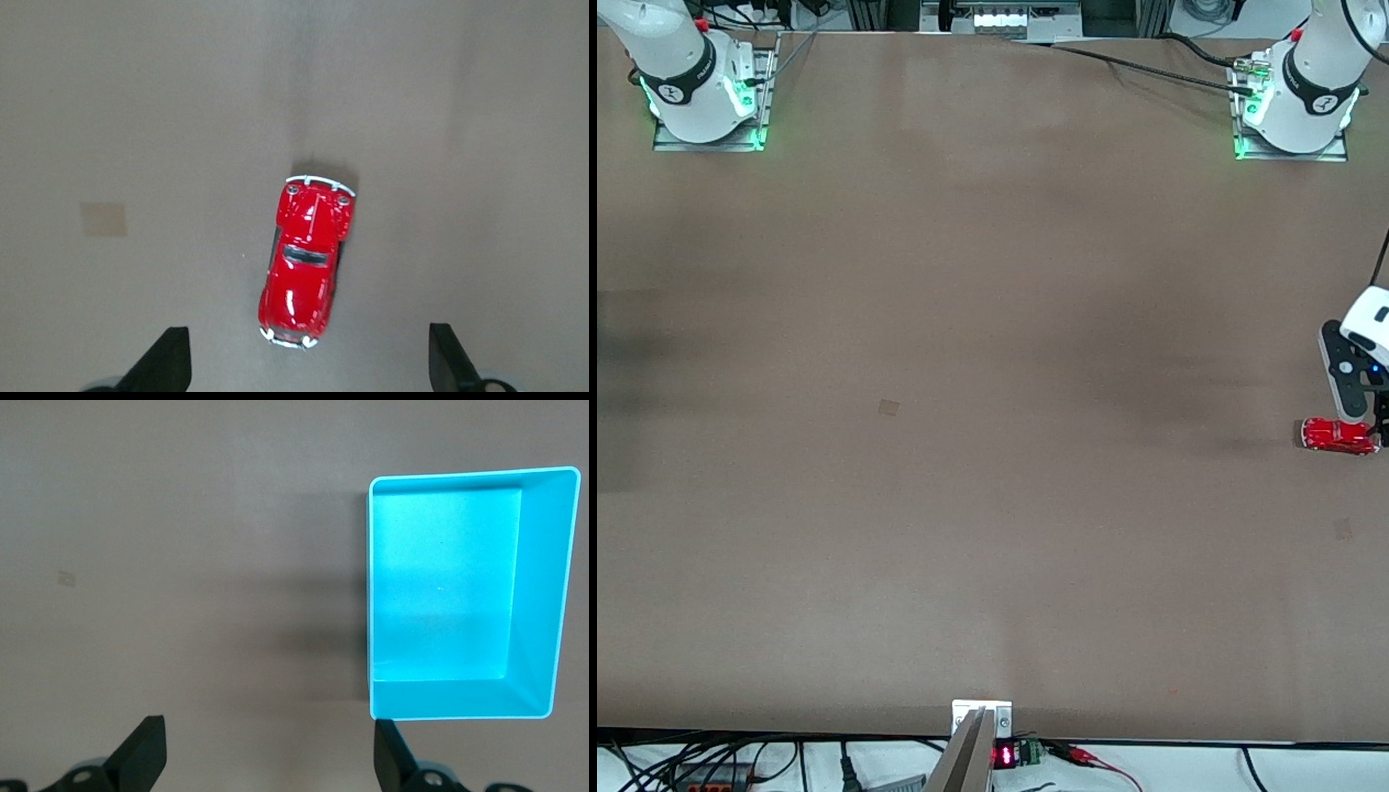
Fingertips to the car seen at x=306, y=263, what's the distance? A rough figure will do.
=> 7 centimetres
